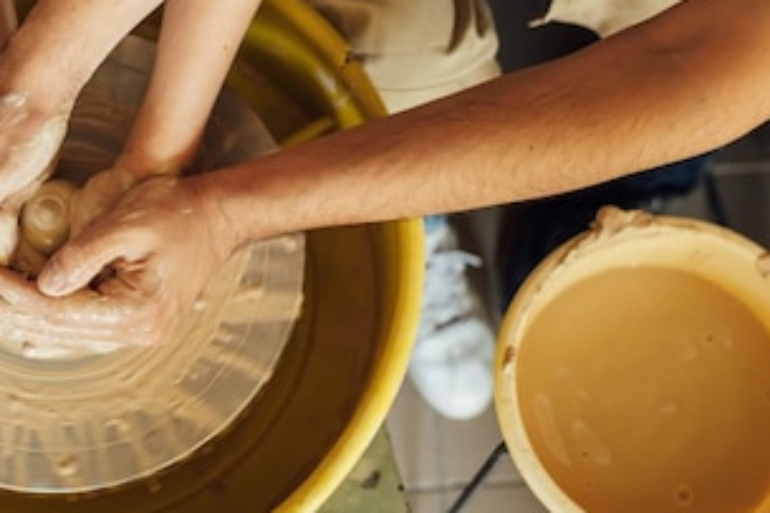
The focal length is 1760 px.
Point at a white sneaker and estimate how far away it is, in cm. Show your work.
Pixel: (453, 332)
Endpoints: (443, 218), (460, 418)
Apparent span = √((460 - 443)² + (418 - 218)²) = 201 px
Actual span ≈ 17.1 cm
Distance = focal length · actual span / apparent span = 1760 · 17.1 / 201 = 149.7 cm
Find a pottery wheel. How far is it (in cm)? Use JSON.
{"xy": [8, 385], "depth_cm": 110.1}
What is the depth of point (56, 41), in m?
1.026
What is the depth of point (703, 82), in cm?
96.6
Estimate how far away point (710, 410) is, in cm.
112.7
